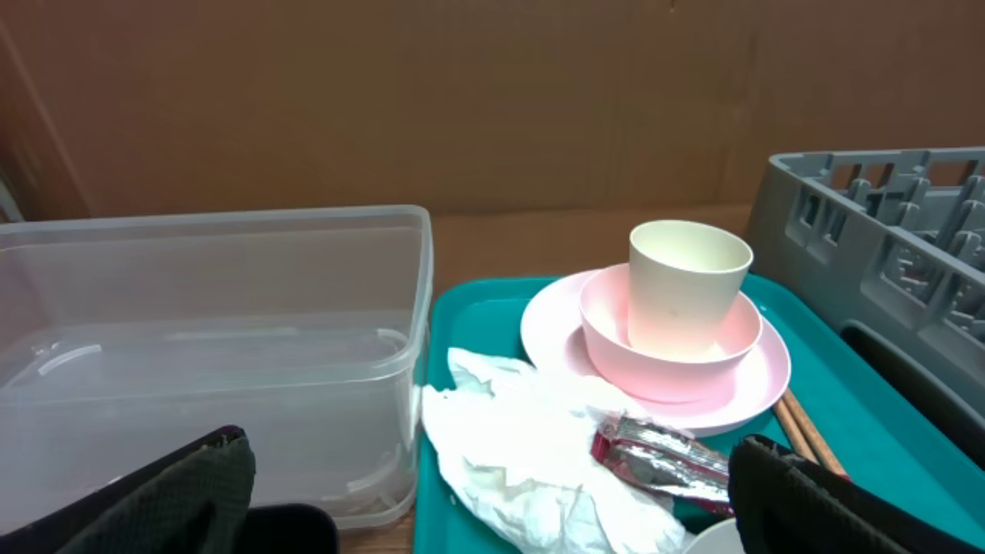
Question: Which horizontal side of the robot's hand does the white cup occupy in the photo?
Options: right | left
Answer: right

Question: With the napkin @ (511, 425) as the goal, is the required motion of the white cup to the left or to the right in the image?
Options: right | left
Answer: left

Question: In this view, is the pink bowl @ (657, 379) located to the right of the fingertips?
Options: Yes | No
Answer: Yes

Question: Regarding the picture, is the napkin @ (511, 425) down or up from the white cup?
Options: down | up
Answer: down

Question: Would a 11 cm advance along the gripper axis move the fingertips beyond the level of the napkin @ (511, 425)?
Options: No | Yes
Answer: No

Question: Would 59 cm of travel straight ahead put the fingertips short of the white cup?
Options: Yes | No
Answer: No

